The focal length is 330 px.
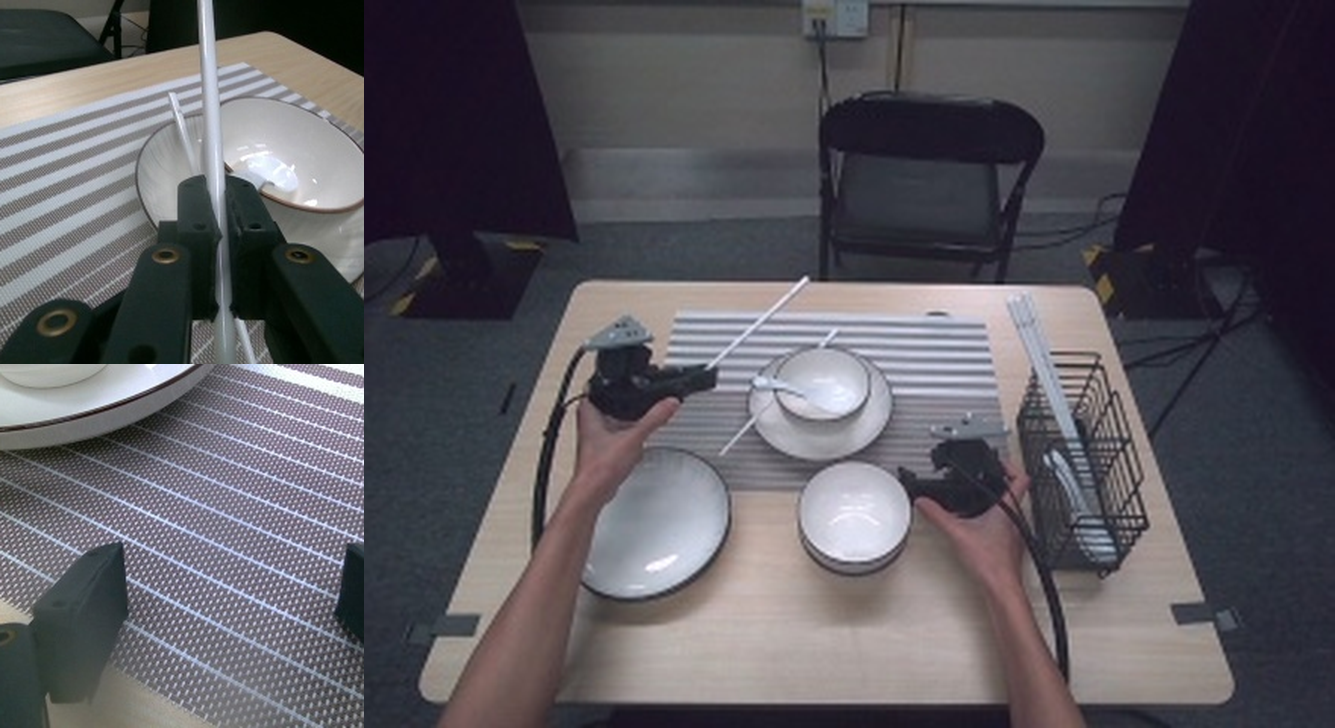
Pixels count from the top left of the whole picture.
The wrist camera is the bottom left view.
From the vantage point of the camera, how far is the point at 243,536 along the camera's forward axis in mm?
119

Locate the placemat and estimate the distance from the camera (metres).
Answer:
(308,471), 0.132 metres

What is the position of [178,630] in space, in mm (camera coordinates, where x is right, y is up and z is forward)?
(-1, -26, 103)

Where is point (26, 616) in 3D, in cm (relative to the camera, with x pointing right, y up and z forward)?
(-5.0, -2.3, 10.9)

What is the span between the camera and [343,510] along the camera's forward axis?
0.12 metres

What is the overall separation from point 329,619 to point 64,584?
80 millimetres

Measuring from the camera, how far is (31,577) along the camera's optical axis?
0.12m

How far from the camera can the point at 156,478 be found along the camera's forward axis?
0.14 meters

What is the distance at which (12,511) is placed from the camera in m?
0.13

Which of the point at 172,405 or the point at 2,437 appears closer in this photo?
the point at 2,437

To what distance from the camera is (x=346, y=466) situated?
13.2 cm

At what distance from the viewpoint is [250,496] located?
12.7 centimetres

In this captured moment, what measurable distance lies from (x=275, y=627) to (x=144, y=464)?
0.273 ft

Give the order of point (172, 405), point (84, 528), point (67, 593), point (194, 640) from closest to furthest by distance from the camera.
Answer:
point (67, 593) < point (194, 640) < point (84, 528) < point (172, 405)

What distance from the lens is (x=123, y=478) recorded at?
136mm

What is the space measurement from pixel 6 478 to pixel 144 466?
0.186 ft

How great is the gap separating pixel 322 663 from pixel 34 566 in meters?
0.10
